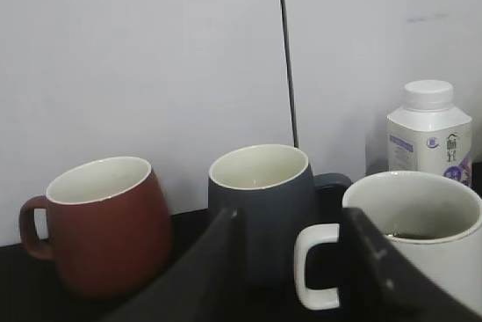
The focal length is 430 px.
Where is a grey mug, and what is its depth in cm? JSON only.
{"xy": [263, 208], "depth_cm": 30.2}
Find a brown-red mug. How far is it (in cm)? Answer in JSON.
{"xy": [100, 221], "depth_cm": 31.1}
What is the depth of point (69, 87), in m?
0.391
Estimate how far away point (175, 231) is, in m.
0.410
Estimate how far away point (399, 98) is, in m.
0.453
